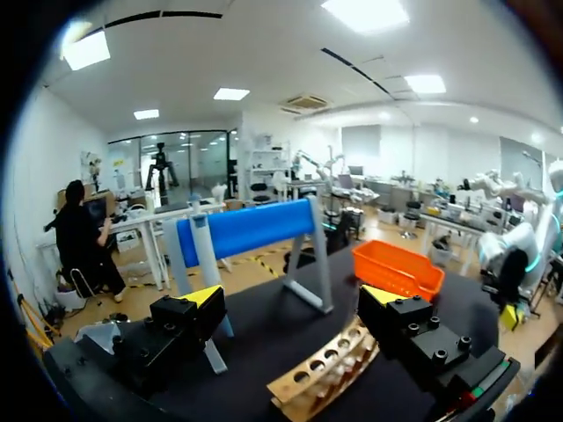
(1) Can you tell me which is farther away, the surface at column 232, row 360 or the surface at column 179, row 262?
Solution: the surface at column 232, row 360
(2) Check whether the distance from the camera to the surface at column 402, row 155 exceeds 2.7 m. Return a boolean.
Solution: true
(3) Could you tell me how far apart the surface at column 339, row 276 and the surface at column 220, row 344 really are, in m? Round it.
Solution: 0.41 m
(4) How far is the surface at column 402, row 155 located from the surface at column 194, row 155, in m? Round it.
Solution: 6.14 m
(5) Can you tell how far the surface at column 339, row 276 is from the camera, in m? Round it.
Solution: 0.57 m
